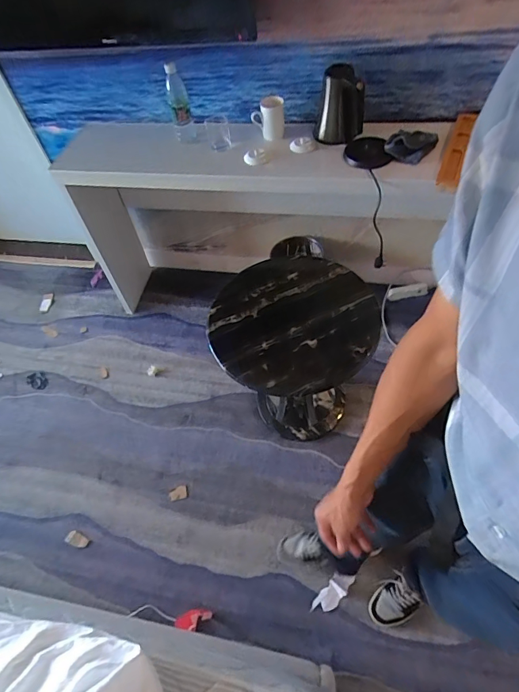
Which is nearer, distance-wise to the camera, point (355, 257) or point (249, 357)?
point (249, 357)

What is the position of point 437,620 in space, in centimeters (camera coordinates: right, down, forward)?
(52.5, 81.3, 121.4)

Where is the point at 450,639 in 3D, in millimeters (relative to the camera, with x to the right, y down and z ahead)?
(550, 845, 1183)

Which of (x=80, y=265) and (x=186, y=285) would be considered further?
(x=80, y=265)

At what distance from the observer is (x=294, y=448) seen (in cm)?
156.9

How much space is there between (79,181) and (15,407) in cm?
105.4

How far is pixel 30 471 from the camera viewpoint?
162.6 cm

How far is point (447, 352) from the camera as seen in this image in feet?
1.530

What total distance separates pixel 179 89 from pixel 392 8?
1.986 ft

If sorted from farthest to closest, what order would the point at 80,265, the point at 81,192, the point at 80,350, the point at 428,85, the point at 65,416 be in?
the point at 80,265 → the point at 80,350 → the point at 65,416 → the point at 81,192 → the point at 428,85

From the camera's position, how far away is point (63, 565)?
1431 millimetres

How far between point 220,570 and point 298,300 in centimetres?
92.7

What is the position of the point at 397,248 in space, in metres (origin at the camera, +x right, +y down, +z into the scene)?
(0.577, -0.407, 1.712)

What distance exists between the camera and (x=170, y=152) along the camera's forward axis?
1.324 metres

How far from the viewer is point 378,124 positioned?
1208 millimetres

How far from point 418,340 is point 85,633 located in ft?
2.895

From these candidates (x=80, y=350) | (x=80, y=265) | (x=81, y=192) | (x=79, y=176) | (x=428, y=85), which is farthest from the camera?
(x=80, y=265)

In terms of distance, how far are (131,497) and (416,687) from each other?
1.077m

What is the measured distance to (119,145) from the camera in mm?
1434

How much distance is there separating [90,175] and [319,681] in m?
1.584

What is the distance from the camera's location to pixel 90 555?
1446mm

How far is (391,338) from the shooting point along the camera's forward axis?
1726 millimetres
